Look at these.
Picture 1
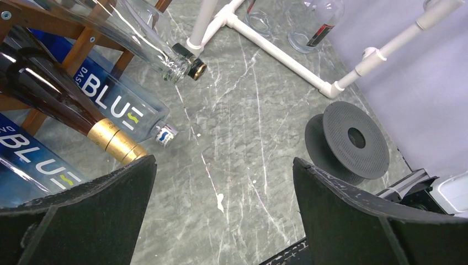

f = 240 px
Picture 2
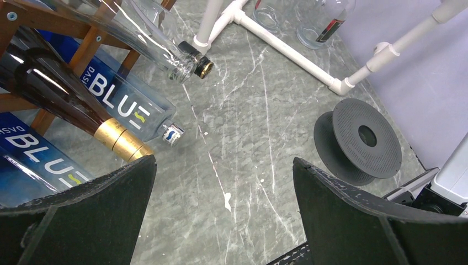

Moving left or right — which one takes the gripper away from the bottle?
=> right
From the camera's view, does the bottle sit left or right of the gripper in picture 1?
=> left
